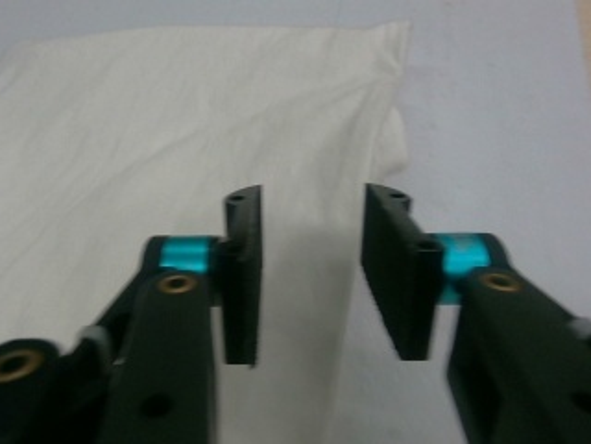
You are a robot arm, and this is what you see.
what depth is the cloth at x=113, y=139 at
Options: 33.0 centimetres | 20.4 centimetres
20.4 centimetres
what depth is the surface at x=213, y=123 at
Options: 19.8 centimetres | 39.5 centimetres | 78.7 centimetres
19.8 centimetres
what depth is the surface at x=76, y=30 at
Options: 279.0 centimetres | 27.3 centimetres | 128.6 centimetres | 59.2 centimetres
27.3 centimetres
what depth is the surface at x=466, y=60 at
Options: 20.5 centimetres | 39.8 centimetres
20.5 centimetres
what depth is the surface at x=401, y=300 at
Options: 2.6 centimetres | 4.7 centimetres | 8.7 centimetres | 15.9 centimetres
8.7 centimetres
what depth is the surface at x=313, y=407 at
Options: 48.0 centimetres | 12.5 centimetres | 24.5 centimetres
12.5 centimetres
